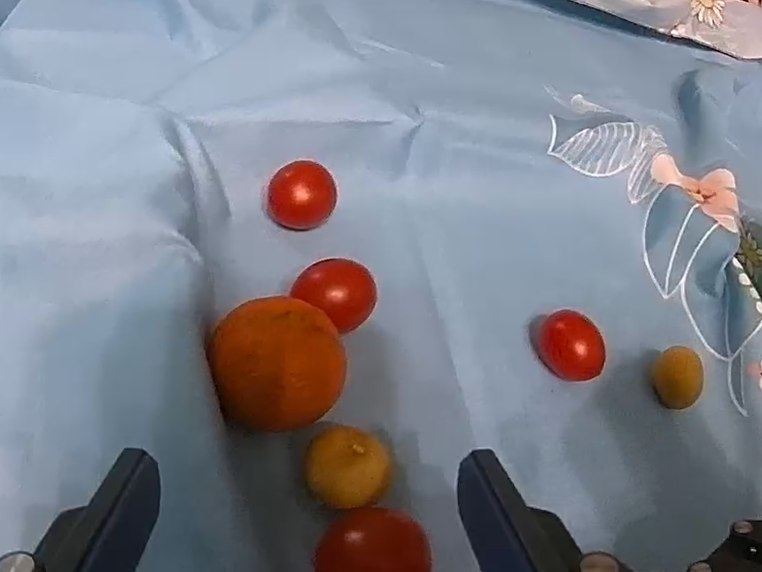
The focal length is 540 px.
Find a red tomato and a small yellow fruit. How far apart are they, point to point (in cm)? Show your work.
Red tomato: at (372, 560), depth: about 12.9 cm
Small yellow fruit: at (346, 466), depth: about 14.6 cm
Difference across the image: about 2.2 cm
Depth difference = 14.6 - 12.9 = 1.7 cm
Straight-line distance = sqrt(difference across the image^2 + depth difference^2) = sqrt(2.2^2 + 1.7^2) = 2.8 cm
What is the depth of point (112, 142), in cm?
18.7
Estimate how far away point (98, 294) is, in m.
0.159
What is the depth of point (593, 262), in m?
0.248
